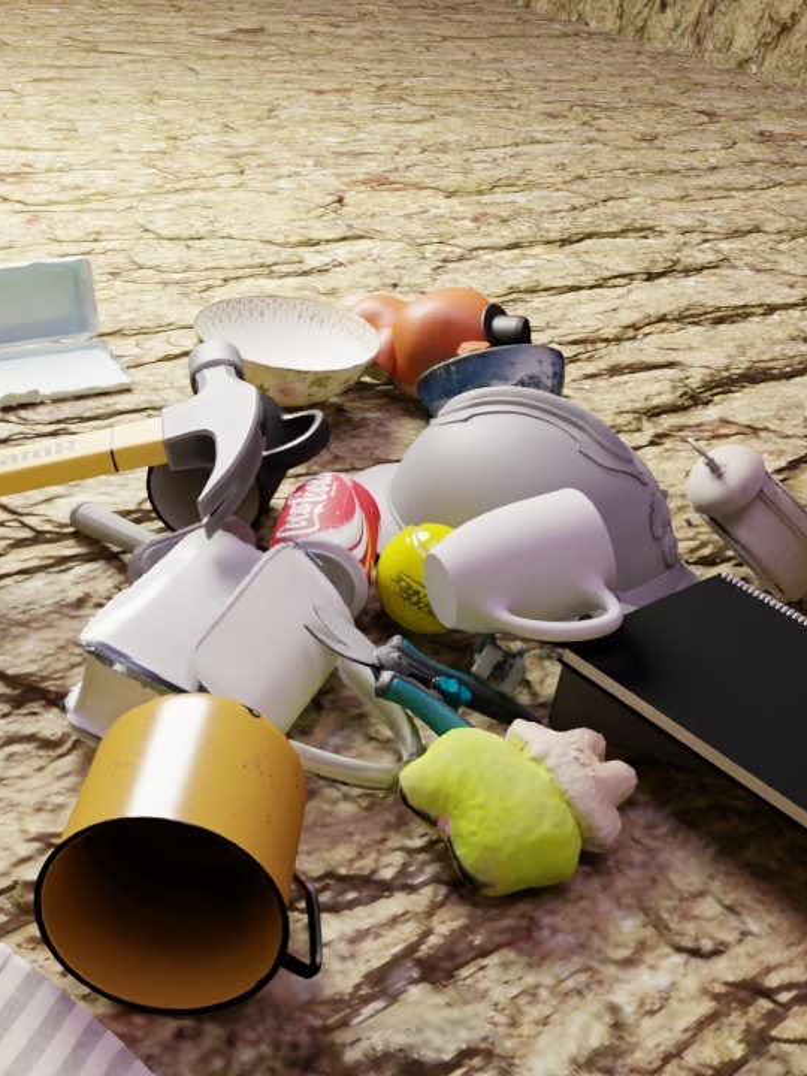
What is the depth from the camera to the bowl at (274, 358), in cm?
107.0
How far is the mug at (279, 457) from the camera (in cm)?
89.2
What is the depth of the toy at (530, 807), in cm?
67.1
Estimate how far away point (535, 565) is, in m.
0.713
